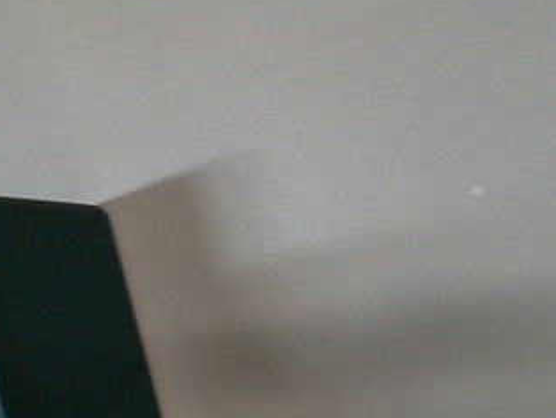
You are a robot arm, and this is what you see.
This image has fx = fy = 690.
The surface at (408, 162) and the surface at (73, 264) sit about 15.8 centimetres from each other.
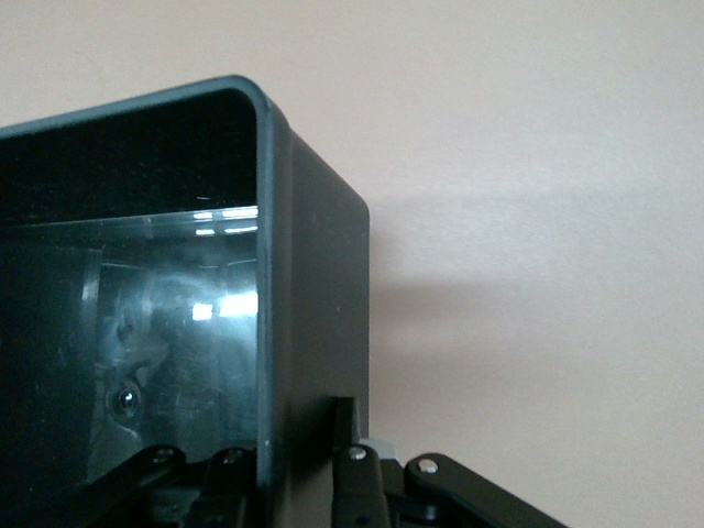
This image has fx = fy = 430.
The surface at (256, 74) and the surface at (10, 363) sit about 27.4 centimetres from each other.
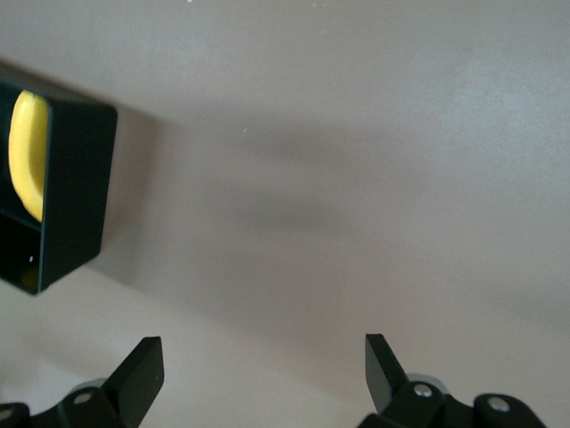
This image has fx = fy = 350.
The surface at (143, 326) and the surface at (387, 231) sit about 38.5 centimetres from each other.
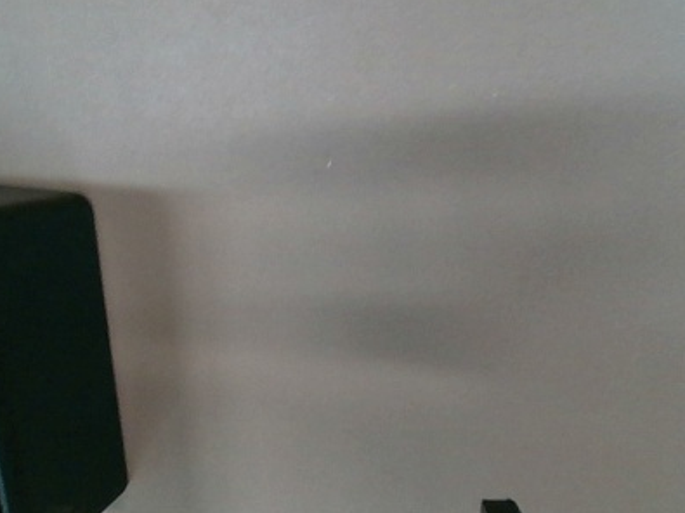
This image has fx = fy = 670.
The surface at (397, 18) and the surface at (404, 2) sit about 0.7 centimetres from each other.
